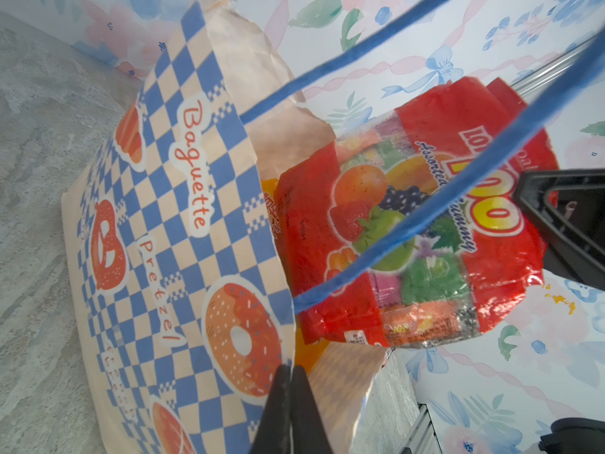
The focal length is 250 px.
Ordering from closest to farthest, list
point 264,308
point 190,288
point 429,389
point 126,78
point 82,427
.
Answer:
point 264,308 → point 190,288 → point 82,427 → point 126,78 → point 429,389

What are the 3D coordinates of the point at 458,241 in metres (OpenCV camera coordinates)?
(0.085, 0.008, 0.142)

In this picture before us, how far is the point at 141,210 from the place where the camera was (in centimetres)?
13.9

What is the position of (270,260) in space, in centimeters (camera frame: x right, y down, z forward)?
(-1.3, 1.2, 9.9)

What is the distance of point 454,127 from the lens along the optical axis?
0.165m

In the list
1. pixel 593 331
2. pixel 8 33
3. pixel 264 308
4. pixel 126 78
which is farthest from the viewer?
pixel 593 331

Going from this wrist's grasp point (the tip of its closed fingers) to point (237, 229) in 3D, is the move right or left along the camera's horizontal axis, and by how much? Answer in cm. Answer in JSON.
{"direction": "left", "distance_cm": 2.5}

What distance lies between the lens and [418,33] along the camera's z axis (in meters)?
0.529

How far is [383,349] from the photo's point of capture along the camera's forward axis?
16.1cm

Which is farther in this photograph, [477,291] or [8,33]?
[8,33]

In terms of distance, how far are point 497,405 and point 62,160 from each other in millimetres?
1069

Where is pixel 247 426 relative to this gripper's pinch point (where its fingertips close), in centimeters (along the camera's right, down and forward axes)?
(-2.3, 3.5, 2.1)

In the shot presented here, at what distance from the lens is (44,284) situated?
0.238 metres

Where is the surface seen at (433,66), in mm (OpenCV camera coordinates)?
(308, -354, 613)

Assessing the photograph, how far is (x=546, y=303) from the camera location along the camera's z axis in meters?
0.682

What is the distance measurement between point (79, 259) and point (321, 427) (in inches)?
10.12

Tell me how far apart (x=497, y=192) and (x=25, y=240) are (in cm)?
39.0

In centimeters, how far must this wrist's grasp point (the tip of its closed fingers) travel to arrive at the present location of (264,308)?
2.6

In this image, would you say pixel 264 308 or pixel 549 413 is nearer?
pixel 264 308

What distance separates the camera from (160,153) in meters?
0.123

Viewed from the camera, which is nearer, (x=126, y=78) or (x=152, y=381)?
(x=152, y=381)

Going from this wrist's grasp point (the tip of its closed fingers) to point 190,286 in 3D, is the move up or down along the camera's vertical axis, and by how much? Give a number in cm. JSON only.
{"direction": "up", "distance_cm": 2.3}

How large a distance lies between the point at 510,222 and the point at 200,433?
19.5 centimetres

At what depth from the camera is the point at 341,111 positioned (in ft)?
2.167

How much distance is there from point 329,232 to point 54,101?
378 millimetres

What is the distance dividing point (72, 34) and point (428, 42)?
0.636 metres

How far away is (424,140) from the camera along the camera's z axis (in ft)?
0.551
